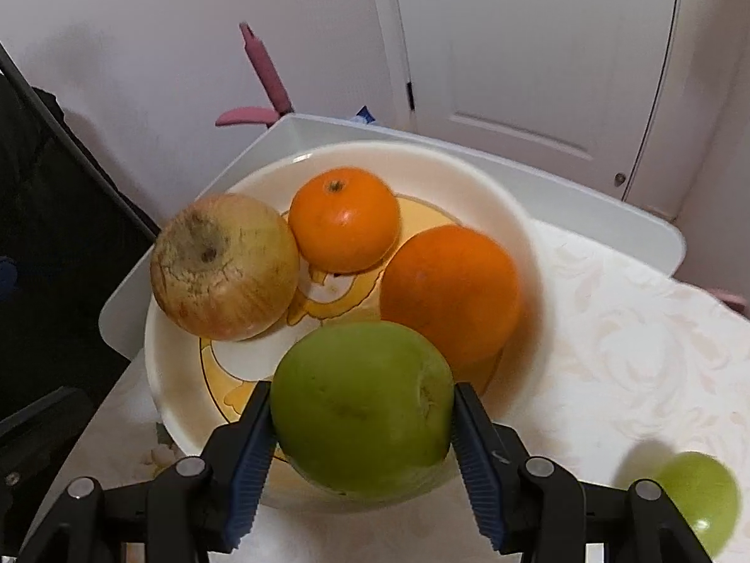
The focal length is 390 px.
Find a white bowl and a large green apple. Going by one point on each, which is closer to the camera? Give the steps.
White bowl: pixel (201, 380), depth ≈ 18.3 cm
Large green apple: pixel (362, 397), depth ≈ 9.2 cm
Comparison: 9.2 < 18.3
Closer to the camera: large green apple
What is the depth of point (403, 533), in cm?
14.0
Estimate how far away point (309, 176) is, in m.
0.229
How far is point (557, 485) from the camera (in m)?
0.067
